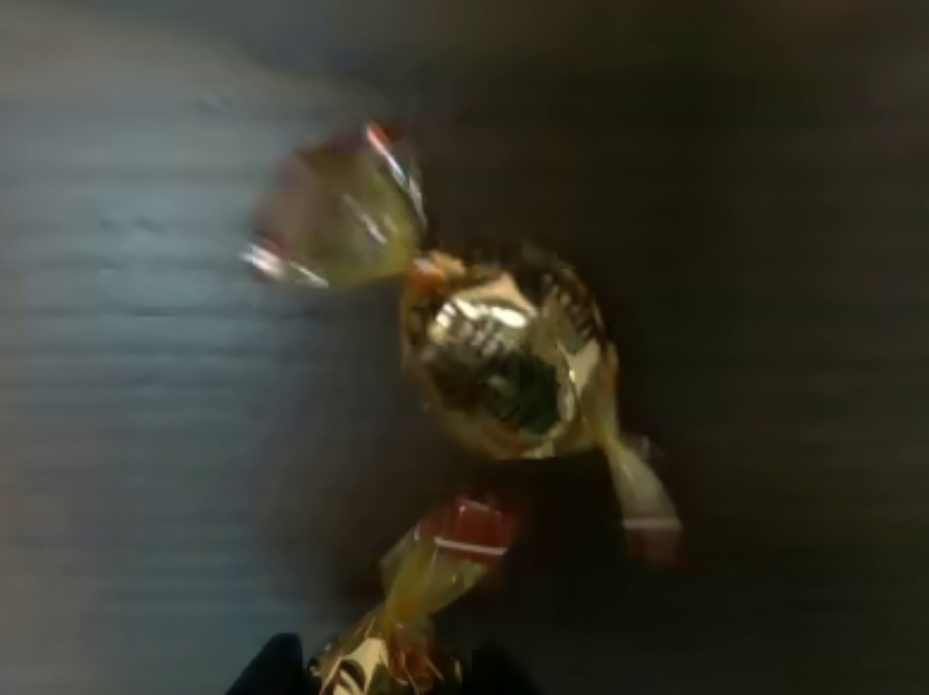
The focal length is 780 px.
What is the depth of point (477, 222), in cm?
9.6
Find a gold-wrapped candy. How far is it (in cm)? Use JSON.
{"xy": [508, 348], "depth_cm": 8.7}
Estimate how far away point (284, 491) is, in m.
0.10
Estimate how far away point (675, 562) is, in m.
0.10
